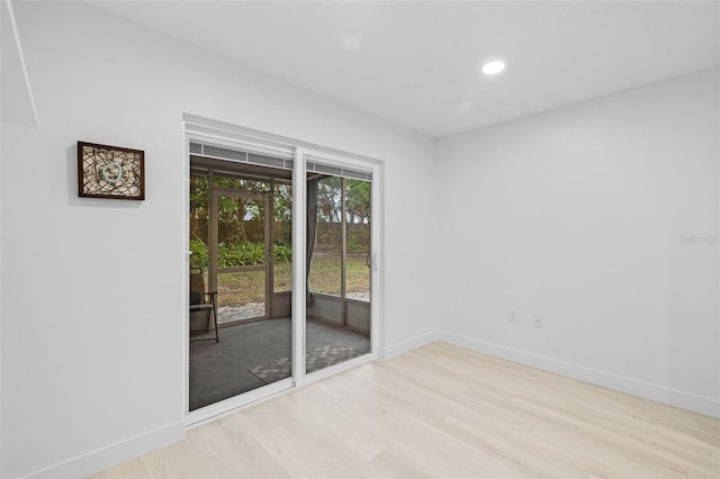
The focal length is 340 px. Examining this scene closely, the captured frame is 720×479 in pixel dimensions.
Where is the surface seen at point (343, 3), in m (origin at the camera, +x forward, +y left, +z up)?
(1.85, 0.09, 1.27)

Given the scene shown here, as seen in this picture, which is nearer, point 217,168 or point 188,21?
point 188,21

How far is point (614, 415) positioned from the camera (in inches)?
97.8

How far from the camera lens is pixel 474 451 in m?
2.06

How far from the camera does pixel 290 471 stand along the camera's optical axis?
1.88 meters

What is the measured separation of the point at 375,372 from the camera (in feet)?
10.6

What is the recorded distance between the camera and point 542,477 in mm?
1838

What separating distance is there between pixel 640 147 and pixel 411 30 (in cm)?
216

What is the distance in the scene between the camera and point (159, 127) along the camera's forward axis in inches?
82.3

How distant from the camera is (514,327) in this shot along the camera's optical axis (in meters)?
3.56

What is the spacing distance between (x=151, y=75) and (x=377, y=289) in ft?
8.50

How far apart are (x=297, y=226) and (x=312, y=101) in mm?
1065

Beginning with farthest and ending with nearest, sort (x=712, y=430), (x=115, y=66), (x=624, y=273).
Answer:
(x=624, y=273), (x=712, y=430), (x=115, y=66)

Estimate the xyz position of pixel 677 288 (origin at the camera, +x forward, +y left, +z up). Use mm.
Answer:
(2633, -2439, -376)

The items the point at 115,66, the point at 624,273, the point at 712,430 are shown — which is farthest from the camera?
the point at 624,273

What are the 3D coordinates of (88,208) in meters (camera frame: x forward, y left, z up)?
(1.85, 1.47, 0.17)

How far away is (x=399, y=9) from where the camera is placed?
1890 mm

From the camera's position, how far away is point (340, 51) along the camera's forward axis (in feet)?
7.54

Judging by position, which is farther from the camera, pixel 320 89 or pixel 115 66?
pixel 320 89

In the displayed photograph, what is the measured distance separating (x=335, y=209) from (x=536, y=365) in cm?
250

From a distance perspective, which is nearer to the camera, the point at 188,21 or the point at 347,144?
the point at 188,21

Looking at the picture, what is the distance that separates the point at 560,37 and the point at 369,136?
5.68 ft

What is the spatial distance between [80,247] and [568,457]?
9.79 feet
